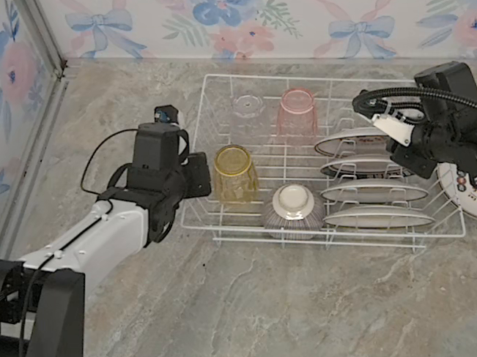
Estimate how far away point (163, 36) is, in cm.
121.8
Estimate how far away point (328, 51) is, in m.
1.249
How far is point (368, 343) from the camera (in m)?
0.849
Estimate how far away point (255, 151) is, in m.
1.079
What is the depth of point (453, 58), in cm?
126.9
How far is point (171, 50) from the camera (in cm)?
124.3
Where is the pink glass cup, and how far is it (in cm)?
(300, 123), 101.8 cm
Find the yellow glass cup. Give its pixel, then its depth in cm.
(237, 176), 91.7 cm
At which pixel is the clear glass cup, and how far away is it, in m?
(249, 104), 1.018 m
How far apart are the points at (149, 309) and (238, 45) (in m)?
0.601
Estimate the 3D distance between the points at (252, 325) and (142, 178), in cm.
32.1
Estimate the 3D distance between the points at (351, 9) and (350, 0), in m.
0.029
